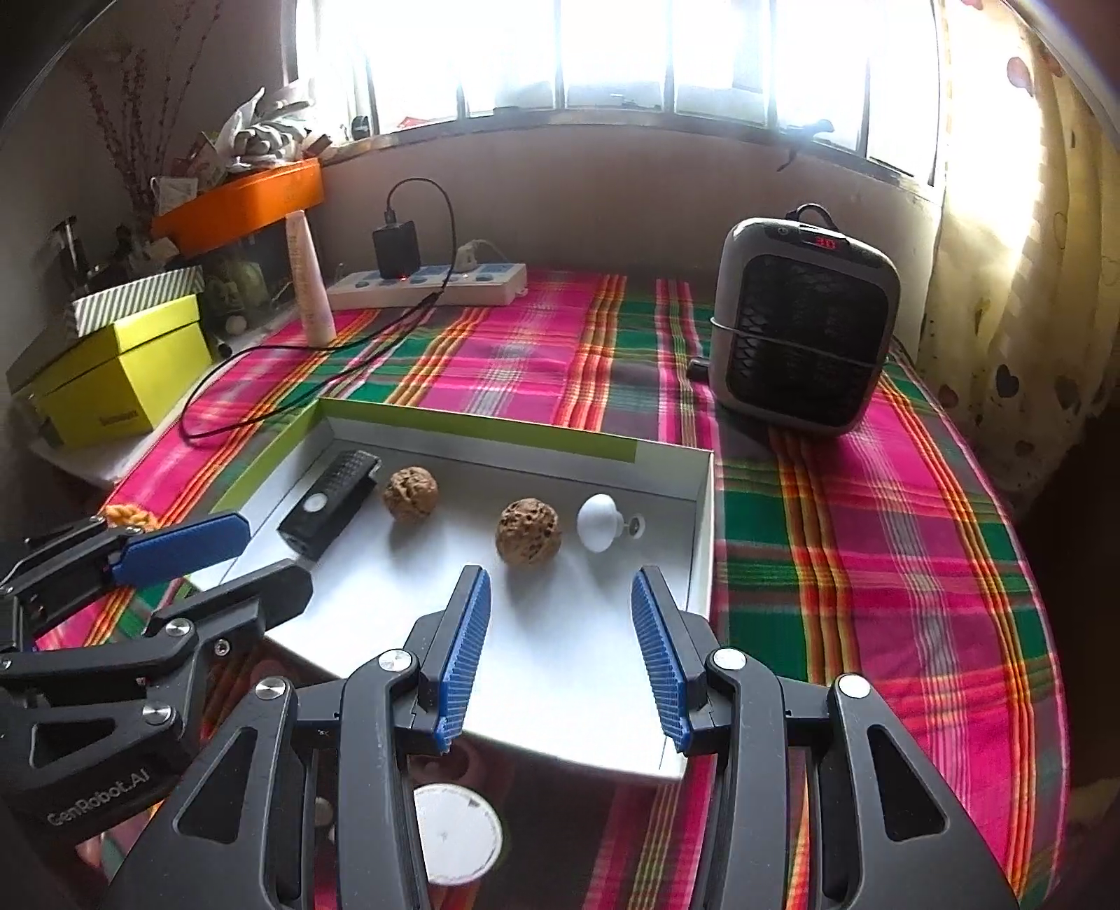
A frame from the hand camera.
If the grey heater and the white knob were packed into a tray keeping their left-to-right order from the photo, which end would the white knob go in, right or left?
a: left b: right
a
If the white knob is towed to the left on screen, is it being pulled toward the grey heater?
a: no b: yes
a
